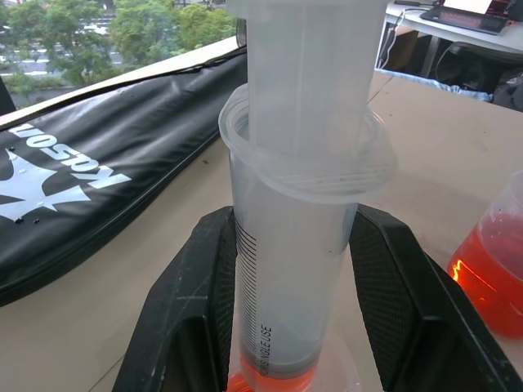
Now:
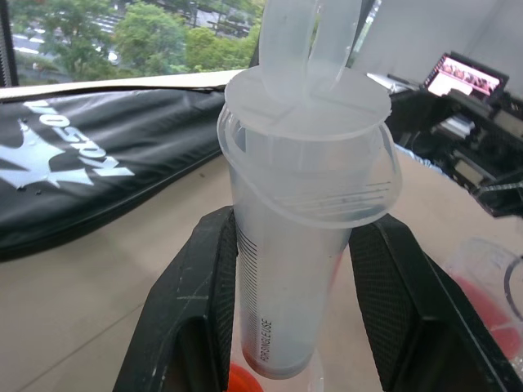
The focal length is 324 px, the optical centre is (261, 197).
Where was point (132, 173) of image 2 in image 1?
[129, 178]
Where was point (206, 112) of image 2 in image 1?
[198, 93]
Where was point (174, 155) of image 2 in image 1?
[170, 148]
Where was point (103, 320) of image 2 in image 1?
[122, 340]
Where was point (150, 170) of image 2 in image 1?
[147, 170]
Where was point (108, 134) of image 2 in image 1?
[98, 142]
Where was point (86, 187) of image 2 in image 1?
[83, 204]
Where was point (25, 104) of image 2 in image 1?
[11, 131]
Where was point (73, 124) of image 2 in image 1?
[61, 140]
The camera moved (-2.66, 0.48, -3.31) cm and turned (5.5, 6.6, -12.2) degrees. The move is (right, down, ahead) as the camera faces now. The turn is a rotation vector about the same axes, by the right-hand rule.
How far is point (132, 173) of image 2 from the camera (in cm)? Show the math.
Match in image 1: (129, 178)
Lens distortion: small
Without the rotation = (129, 178) rotated by (-5.5, -6.6, 12.2) degrees = (88, 176)
Shift in x = 88 - 132 = -44 px
Pixels from centre = 88 - 261 = -173 px
Depth = (focal length * move right - pixels from centre * move ahead) / shift = (324 * (-2.66) - (-173) * (-3.31)) / (-44) = (-861.84 - 572.63) / (-44) = -1434.47 / (-44) = 32.6 cm
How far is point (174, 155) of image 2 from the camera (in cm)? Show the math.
Match in image 1: (170, 148)
Lens distortion: small
Without the rotation = (170, 148) rotated by (-5.5, -6.6, 12.2) degrees = (140, 155)
Shift in x = 140 - 174 = -34 px
Pixels from centre = 140 - 261 = -121 px
Depth = (focal length * move right - pixels from centre * move ahead) / shift = (324 * (-2.66) - (-121) * (-3.31)) / (-34) = (-861.84 - 400.51) / (-34) = -1262.35 / (-34) = 37.1 cm
